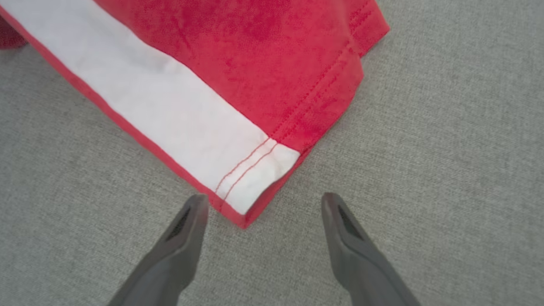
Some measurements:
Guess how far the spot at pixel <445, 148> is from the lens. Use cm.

Roughly 13.1 cm.

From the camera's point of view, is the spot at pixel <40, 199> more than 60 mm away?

Yes

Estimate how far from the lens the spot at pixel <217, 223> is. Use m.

Maybe 0.128 m.

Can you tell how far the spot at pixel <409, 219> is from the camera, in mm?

Maybe 120 mm.

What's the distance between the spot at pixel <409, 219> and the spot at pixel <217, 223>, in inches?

Best guess: 3.3 in.

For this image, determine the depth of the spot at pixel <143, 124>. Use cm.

It's roughly 13.4 cm from the lens.

